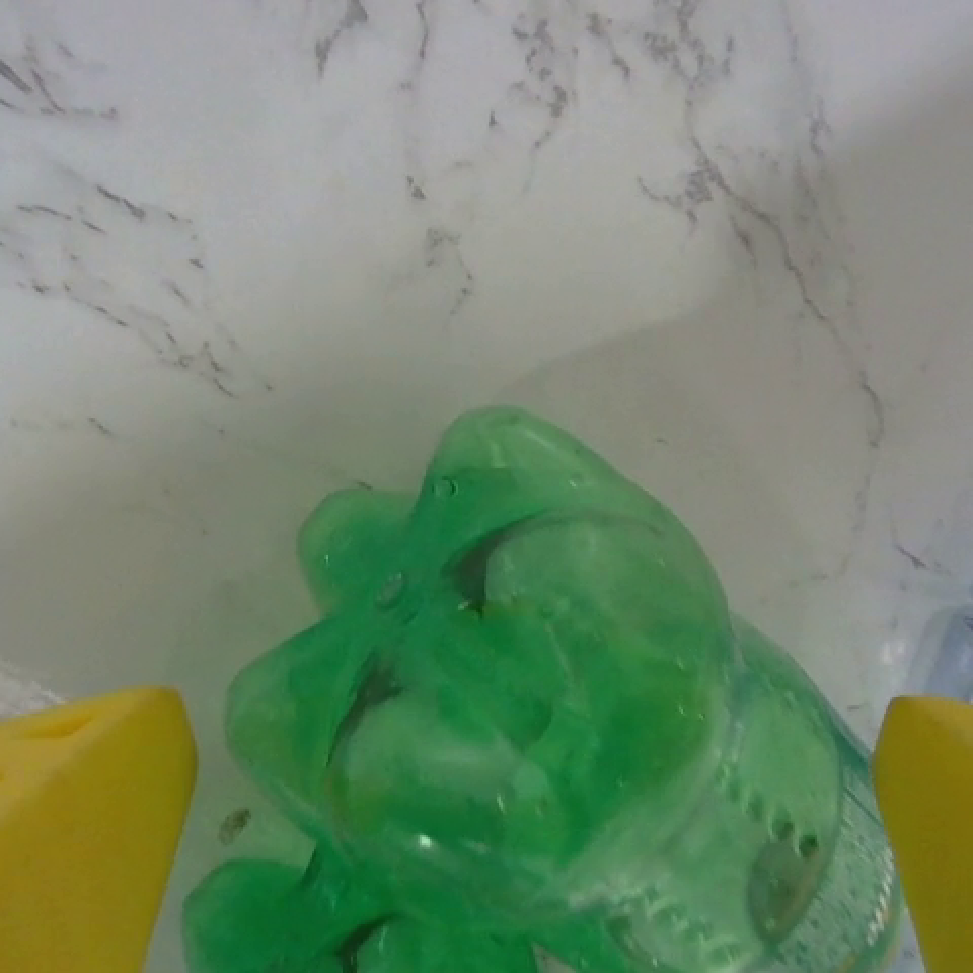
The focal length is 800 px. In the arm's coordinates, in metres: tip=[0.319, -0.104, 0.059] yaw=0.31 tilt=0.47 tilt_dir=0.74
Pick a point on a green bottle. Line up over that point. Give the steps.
Green bottle: at (528, 690)
Where the gripper would land: (532, 730)
Gap right in the picture ≈ -0.003 m
Gap up in the picture ≈ 0.010 m
Picture right, in the arm's axes = (cos(yaw), sin(yaw)) = (cos(0.31), sin(0.31)) = (0.952, 0.305)
Picture up, in the arm's axes = (-sin(yaw), cos(yaw)) = (-0.305, 0.952)
Move = gap right × picture right + gap up × picture up = -0.003 × (0.952, 0.305) + 0.010 × (-0.305, 0.952) = (-0.006, 0.009) m
Target = tip + move = (0.319, -0.104) + (-0.006, 0.009) = (0.313, -0.095) m
Length of the move = √((-0.006)² + 0.009²) = 0.011 m
Already lined up (within 0.02 m)? 0.011 < 0.02, so yes
